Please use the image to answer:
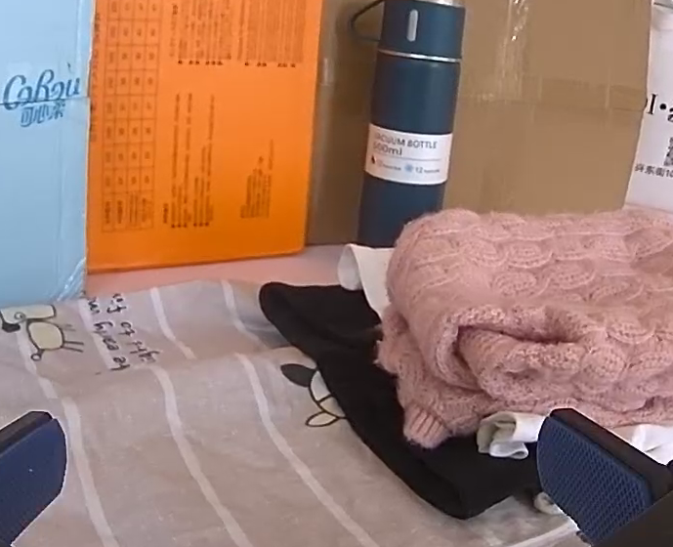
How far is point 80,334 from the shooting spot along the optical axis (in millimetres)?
413

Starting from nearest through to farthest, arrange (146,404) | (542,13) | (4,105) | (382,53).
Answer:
(146,404) → (4,105) → (382,53) → (542,13)

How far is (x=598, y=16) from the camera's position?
693 millimetres

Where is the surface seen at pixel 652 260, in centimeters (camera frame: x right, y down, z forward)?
(17.4, -0.6, 37.5)

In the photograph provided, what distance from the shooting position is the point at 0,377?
1.153ft

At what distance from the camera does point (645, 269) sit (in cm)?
36.9

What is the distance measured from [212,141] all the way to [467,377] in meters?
0.313

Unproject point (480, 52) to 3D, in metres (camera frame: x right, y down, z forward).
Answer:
(0.133, -0.201, 0.639)

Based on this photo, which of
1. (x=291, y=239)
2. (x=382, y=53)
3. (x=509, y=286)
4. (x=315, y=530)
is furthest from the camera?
(x=291, y=239)

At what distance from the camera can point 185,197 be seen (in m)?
0.543

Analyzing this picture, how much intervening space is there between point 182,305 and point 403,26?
0.259 meters

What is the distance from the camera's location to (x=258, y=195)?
573 millimetres

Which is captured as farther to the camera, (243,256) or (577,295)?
(243,256)

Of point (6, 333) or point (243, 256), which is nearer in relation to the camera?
point (6, 333)

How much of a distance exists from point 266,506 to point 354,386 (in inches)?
3.75

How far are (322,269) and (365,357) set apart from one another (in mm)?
197

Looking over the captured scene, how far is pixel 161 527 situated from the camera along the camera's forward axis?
261 millimetres

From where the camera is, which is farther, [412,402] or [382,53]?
[382,53]

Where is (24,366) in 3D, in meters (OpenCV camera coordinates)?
(-0.167, 0.052, 0.366)

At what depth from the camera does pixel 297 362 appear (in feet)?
1.246

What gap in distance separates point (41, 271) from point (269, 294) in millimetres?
147

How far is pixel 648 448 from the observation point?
0.329 m

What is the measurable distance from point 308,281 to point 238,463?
0.257 m
